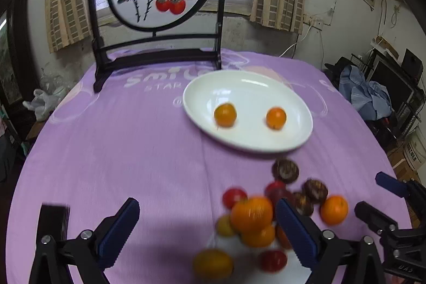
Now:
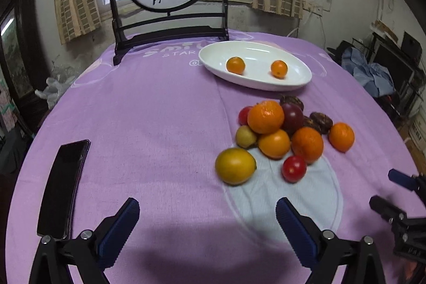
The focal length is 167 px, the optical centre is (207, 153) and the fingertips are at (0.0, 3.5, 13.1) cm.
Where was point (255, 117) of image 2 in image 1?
[240, 217]
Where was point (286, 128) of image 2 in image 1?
[273, 219]
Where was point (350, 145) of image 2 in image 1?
[342, 219]
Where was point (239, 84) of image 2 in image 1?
[228, 146]
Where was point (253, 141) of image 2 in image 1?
[235, 234]
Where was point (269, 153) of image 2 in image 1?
[252, 246]
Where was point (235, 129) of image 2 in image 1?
[217, 211]
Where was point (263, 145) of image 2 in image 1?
[246, 239]
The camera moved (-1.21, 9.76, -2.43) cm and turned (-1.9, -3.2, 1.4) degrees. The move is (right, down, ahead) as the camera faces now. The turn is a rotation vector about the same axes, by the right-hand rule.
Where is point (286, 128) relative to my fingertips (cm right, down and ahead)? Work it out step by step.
Same point in image 1: (273, 219)
Lens distortion: too large to triangulate
Estimated depth ≈ 18.9 cm
Right of the camera ≈ 9.8 cm
Down from the camera ≈ -3.1 cm
Offset = (right, down, depth) - fingertips = (9.8, -3.1, 18.9) - (0.0, 3.5, 13.1) = (9.8, -6.6, 5.8) cm
Would the fingertips close on that exact spot? no
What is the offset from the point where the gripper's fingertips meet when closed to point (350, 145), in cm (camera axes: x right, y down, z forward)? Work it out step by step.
Same point in image 1: (342, 219)
Lens distortion: too large to triangulate
Estimated depth ≈ 18.0 cm
Right of the camera ≈ 21.4 cm
Down from the camera ≈ -1.2 cm
Offset = (right, down, depth) - fingertips = (21.4, -1.2, 18.0) - (0.0, 3.5, 13.1) = (21.4, -4.7, 4.9) cm
Would the fingertips close on that exact spot? no
